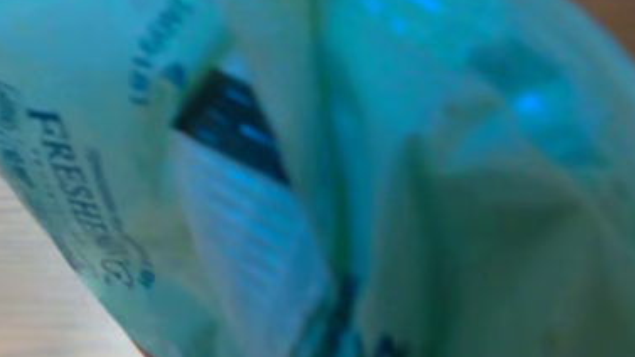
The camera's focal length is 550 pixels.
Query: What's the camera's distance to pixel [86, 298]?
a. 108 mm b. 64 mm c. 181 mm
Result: c.
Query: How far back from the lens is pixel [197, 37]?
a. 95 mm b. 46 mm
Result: a.
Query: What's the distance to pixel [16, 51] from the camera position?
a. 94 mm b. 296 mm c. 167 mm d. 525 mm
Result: a.
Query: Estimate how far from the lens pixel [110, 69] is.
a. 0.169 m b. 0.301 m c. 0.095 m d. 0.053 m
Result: c.
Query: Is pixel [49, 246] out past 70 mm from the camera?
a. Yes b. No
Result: a.
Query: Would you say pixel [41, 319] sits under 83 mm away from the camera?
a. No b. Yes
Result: a.
